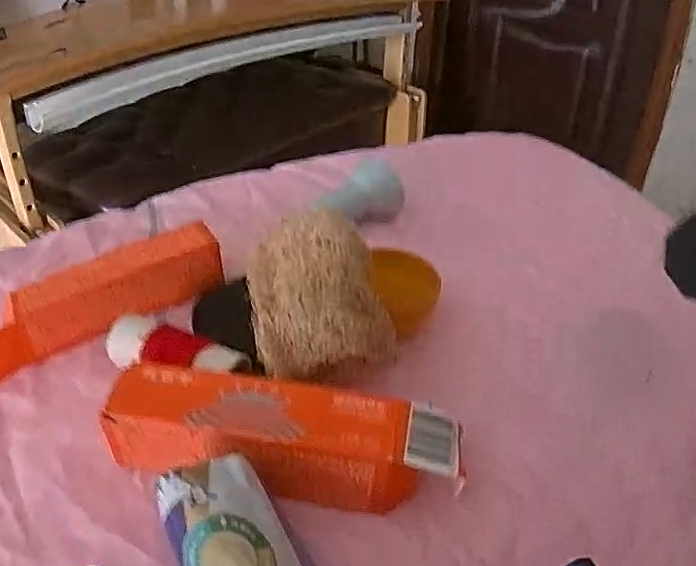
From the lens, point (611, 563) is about 14cm away.
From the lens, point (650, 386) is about 21cm away.
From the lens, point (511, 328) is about 23cm away.
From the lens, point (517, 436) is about 18cm away.
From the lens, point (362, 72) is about 150cm away.
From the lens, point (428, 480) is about 17cm away.
